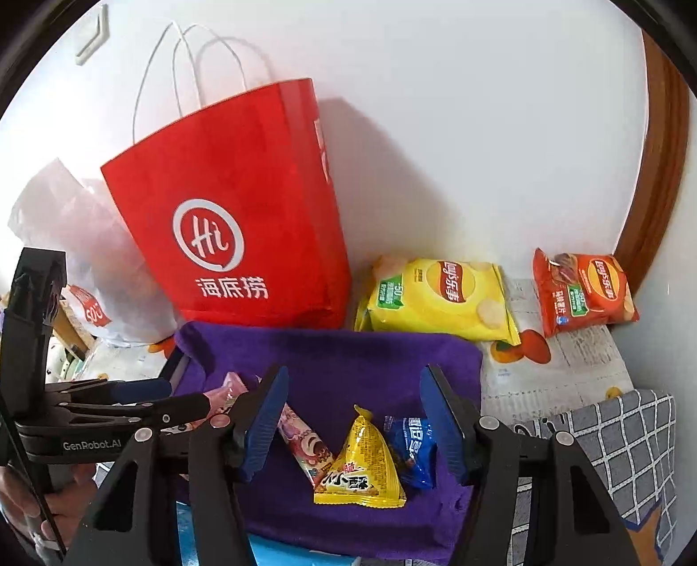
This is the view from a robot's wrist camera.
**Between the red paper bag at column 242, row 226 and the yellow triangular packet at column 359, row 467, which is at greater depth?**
red paper bag

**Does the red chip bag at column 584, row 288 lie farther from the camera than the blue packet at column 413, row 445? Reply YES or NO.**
YES.

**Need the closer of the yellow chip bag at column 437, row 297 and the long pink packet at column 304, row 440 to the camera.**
long pink packet

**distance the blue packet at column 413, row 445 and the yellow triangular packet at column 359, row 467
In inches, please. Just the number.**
2.0

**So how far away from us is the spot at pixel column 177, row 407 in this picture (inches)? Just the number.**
5.2

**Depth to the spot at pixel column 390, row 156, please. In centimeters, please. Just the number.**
27.6

